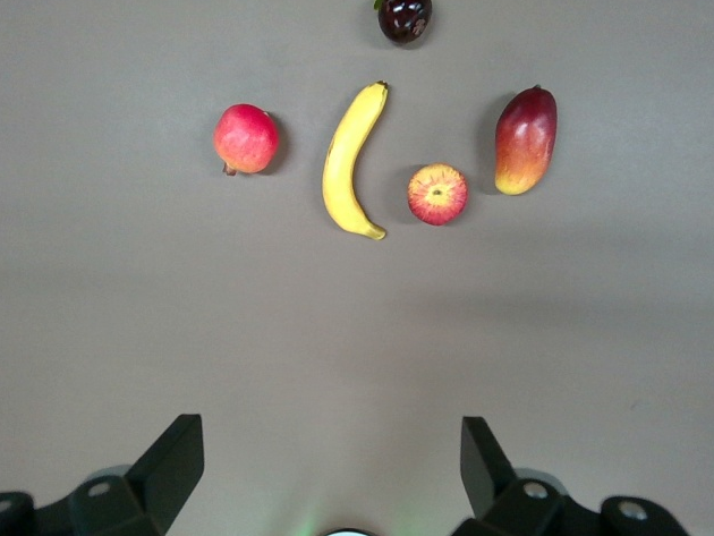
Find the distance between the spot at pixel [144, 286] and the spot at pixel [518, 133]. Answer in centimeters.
53.8
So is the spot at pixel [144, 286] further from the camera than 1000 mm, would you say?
No.
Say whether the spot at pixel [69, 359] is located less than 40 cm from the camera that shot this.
No.
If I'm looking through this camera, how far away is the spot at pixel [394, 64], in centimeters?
54.3
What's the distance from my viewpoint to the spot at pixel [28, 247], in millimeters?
634
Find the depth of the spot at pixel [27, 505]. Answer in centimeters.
9.8
